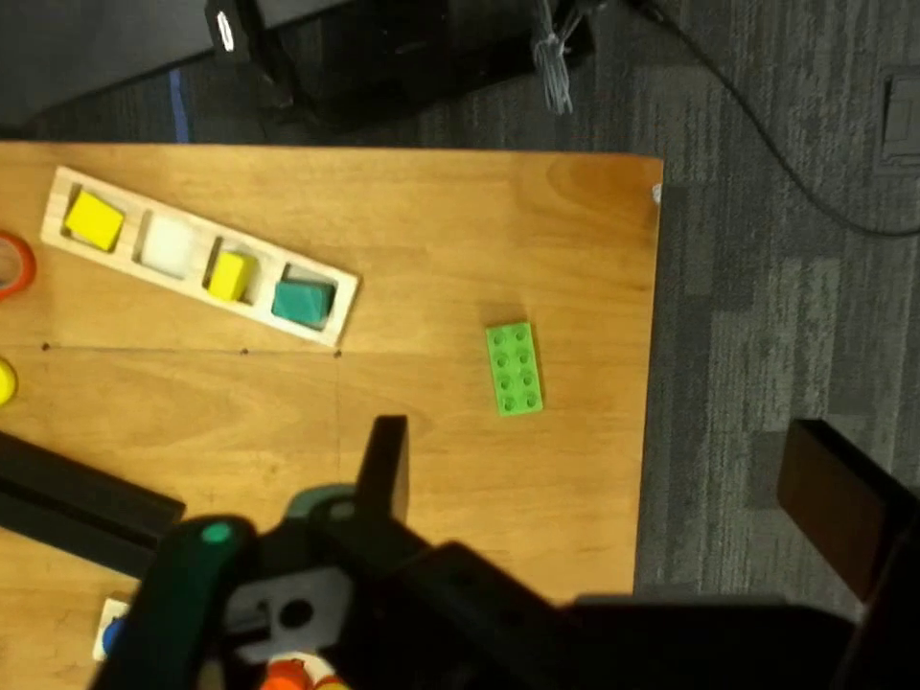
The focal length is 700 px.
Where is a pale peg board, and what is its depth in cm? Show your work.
Pixel: (142, 209)
Endpoints: (48, 203), (348, 313)
Span in the image = √((348 − 48)² + (313 − 203)²) = 320 px
Physical span ≈ 22.0 cm
Distance from the camera = focal length × physical span ÷ span in the image = 700 × 22.0 ÷ 320 = 48.1 cm
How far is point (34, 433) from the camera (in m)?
0.526
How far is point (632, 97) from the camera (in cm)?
133.8
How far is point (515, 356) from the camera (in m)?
0.496
